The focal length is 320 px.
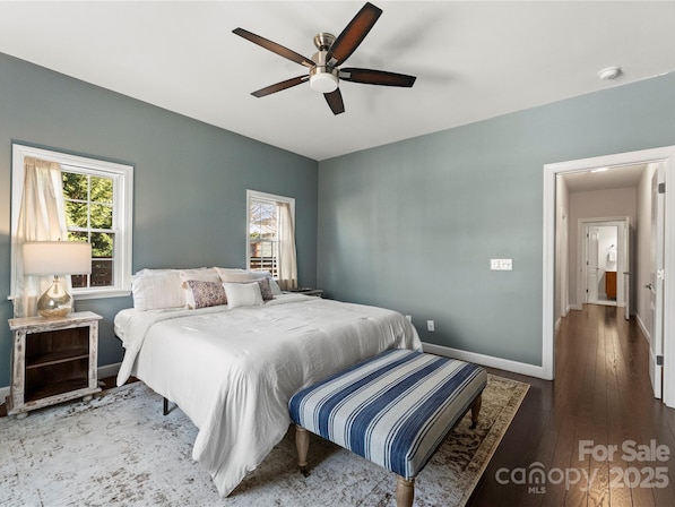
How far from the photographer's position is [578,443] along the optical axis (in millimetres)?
2184

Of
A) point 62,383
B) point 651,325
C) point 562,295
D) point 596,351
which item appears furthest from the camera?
point 562,295

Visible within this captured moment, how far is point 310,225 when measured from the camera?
5.39 m

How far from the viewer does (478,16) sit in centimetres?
212

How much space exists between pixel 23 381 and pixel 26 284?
811mm

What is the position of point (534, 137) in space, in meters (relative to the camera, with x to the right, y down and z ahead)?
(2.08, -1.23, 3.40)

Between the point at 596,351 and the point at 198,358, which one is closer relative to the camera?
the point at 198,358

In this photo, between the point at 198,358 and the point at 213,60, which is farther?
the point at 213,60

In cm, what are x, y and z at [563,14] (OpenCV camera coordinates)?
(147, -156, 210)

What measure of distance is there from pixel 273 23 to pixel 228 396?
242cm

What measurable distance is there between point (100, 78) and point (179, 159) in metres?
0.99

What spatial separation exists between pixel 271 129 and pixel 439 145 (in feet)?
7.04

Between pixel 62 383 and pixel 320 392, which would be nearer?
pixel 320 392

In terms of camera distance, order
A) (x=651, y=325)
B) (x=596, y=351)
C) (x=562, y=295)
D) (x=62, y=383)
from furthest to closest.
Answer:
1. (x=562, y=295)
2. (x=596, y=351)
3. (x=651, y=325)
4. (x=62, y=383)

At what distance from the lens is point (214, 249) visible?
13.3 feet

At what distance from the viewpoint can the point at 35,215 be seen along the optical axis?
273cm

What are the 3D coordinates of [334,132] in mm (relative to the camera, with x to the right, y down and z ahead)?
(-49, -1584, 4199)

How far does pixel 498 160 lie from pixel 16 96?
4.63 meters

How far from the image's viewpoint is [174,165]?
12.0ft

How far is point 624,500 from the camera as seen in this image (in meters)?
1.68

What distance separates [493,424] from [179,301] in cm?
293

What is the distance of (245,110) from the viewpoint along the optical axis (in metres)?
3.55

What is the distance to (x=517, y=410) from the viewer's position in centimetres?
261
